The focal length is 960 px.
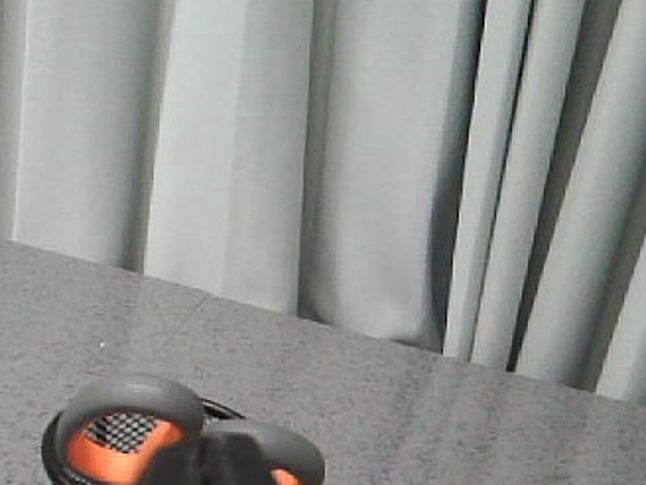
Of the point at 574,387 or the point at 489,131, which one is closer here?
the point at 489,131

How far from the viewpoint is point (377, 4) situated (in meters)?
0.72

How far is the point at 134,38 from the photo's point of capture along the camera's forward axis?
0.74m

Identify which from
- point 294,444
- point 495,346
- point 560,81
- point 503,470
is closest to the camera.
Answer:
point 294,444

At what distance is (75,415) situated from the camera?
0.27 m

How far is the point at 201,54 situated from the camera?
715 millimetres

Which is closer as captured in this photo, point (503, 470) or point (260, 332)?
point (503, 470)

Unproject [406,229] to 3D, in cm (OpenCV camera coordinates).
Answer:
(6.5, -1.0, 76.5)

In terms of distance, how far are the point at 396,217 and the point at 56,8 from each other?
12.08 inches

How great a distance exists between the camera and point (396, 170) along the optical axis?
75.3 cm

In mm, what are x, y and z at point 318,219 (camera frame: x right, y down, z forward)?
(-4, -18, 785)

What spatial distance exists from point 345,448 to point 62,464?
0.30 metres

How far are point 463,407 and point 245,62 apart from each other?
287mm

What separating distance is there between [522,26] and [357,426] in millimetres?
295

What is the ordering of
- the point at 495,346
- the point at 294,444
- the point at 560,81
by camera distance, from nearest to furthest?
the point at 294,444, the point at 560,81, the point at 495,346

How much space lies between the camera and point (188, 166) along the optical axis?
744 mm

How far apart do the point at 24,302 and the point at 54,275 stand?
0.198ft

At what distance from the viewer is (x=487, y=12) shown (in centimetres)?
68.4

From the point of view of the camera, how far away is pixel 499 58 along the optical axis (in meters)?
0.68

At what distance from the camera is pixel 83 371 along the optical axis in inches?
23.41

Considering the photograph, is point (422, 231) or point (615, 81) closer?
point (615, 81)

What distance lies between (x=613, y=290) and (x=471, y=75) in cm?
19.6

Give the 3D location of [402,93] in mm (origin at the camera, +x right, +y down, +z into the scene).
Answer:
(59, -111, 734)
